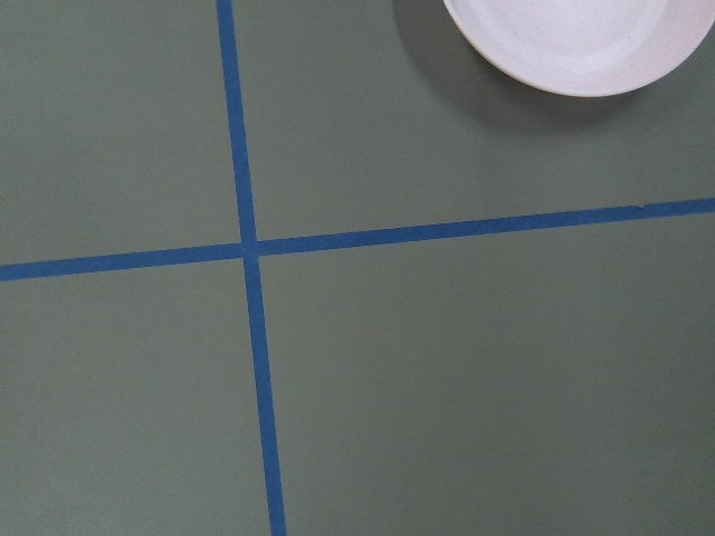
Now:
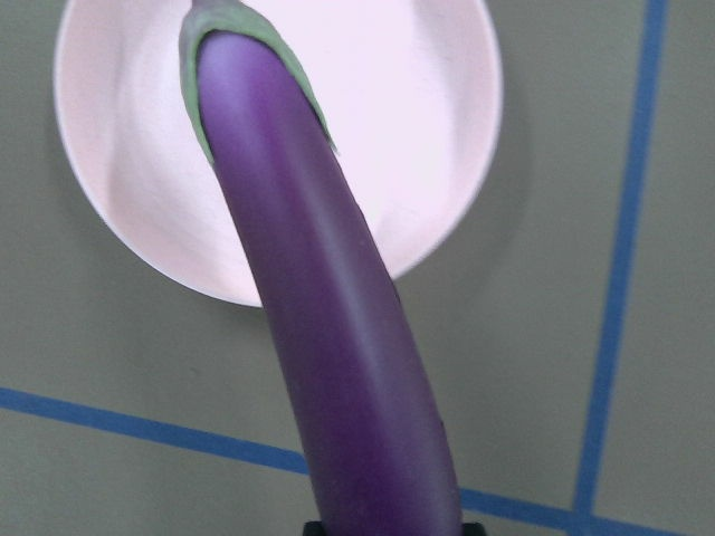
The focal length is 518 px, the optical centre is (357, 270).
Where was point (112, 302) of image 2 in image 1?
[440, 121]
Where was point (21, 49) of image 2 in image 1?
out of view
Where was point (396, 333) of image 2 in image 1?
moved
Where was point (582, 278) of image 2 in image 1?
out of view
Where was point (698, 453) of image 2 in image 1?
out of view
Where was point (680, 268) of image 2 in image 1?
out of view
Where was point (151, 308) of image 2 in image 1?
[468, 117]
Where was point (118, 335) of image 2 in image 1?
[452, 142]
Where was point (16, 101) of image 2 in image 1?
out of view
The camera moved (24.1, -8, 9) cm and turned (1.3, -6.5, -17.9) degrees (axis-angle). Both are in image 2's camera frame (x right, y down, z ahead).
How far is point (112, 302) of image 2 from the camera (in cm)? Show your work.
Same point in image 1: (440, 121)
Lens distortion: small
Corrected for the turn = (440, 121) rotated by (-1.3, 6.5, 17.9) degrees = (542, 172)
Parallax in x = 542 - 112 = 430 px
Pixels from centre = 542 - 357 = 185 px
Depth = (focal length · move right - pixels from centre · move ahead) / parallax = (518 · 24.1 - 185 · 9) / 430 = (12483.8 - 1665) / 430 = 10818.8 / 430 = 25.2 cm
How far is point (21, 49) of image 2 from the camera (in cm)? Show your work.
Same point in image 1: out of view, so can't triangulate
Estimated depth ≈ 25.6 cm
